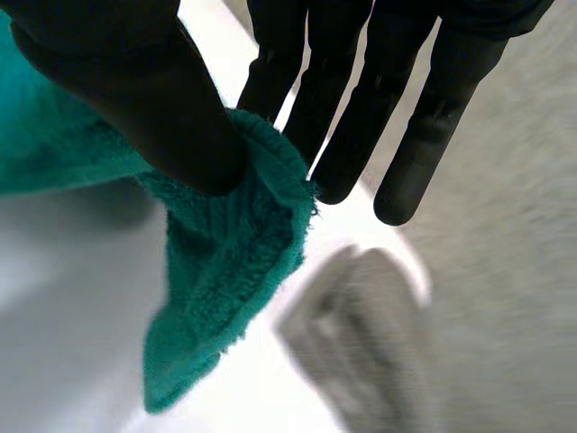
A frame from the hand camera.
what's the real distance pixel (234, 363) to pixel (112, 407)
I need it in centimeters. ~9.6 centimeters
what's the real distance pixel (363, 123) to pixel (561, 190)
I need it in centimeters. ~60.1 centimeters
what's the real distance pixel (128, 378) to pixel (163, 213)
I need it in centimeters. ~13.6 centimeters
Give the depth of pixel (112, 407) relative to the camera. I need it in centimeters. 20.6 centimeters or so.
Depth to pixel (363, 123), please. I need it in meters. Maybe 0.134 meters.
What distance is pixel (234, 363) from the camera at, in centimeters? Depth: 28.0 centimeters.
